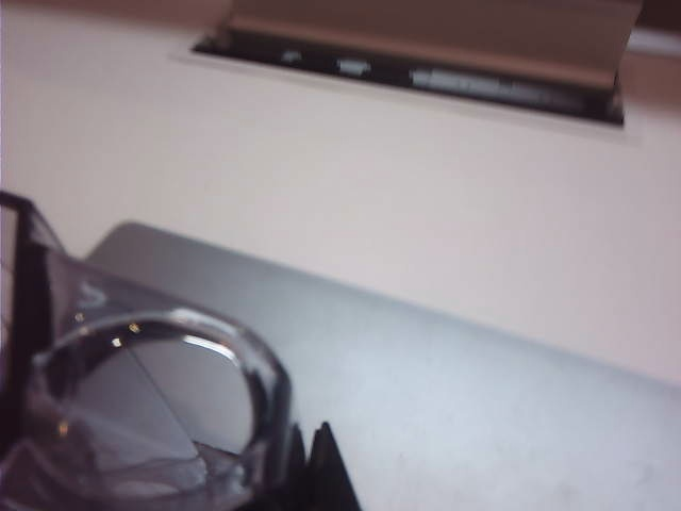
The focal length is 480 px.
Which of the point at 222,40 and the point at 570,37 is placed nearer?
the point at 570,37

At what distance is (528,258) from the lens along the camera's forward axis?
0.939 ft

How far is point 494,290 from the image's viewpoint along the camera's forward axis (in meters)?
0.269

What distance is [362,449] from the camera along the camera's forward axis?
18.8 cm

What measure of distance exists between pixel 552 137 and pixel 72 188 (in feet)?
1.128

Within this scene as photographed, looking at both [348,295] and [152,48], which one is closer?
[348,295]

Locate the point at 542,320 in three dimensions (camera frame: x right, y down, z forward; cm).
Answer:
(10.3, 3.5, 25.6)

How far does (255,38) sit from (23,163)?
0.243m

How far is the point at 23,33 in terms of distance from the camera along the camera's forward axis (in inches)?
18.83

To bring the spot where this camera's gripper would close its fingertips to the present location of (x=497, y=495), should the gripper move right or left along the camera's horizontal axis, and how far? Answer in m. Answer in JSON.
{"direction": "right", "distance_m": 0.064}

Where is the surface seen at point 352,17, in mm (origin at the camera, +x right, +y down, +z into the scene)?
(6, -233, 478)

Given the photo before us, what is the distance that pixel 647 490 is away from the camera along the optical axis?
0.181 metres

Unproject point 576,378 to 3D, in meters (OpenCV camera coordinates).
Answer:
(0.099, 0.054, 0.210)

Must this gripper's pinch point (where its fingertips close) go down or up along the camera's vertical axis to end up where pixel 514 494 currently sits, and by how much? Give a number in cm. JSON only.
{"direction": "down", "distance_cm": 5.1}

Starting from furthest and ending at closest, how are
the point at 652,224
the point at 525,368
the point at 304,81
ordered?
the point at 304,81, the point at 652,224, the point at 525,368

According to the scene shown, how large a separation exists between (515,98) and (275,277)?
0.920 ft

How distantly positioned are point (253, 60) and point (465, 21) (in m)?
0.198

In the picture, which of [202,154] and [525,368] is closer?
[525,368]

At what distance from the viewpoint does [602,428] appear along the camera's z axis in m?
0.196

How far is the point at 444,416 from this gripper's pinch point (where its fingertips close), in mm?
117

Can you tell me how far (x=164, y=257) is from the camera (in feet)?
0.829

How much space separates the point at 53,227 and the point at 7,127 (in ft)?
0.436

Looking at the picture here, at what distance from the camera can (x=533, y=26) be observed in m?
0.435

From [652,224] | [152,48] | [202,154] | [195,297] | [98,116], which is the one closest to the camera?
[195,297]

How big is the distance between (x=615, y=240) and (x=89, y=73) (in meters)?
0.435

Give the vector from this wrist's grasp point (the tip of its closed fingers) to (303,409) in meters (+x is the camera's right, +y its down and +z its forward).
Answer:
(-0.009, 0.027, 0.103)

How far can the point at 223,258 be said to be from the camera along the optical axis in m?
0.253
